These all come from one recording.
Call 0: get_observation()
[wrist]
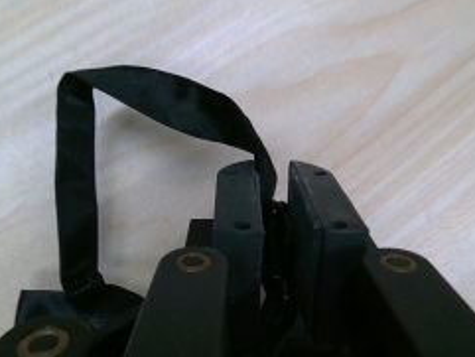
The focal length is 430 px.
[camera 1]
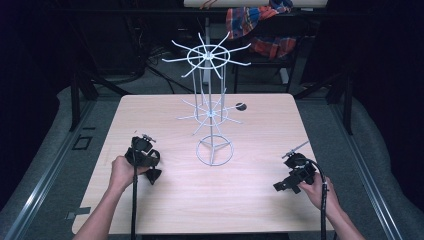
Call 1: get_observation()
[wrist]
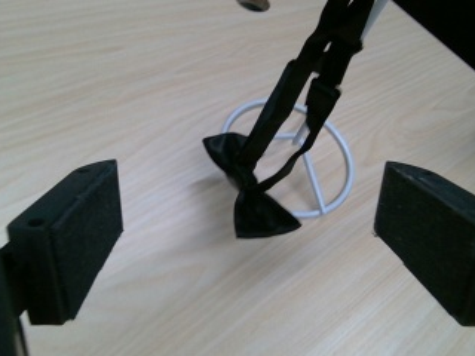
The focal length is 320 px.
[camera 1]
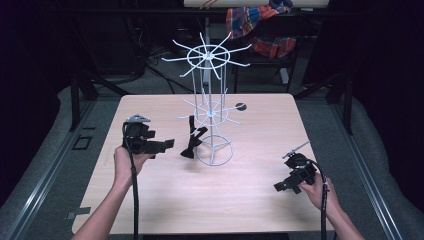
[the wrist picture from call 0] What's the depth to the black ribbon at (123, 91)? 11.4 cm
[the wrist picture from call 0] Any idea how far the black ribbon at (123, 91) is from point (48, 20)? 5.2 cm
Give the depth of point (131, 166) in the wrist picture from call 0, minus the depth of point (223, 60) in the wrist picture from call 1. -23.1 cm
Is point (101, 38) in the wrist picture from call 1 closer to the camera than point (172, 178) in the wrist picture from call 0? no
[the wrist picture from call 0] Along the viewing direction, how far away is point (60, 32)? 14.3 cm
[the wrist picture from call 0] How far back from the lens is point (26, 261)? 13.2 cm
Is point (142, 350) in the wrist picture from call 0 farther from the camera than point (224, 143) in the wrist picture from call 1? no
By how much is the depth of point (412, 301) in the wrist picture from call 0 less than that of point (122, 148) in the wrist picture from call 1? 21.8 cm
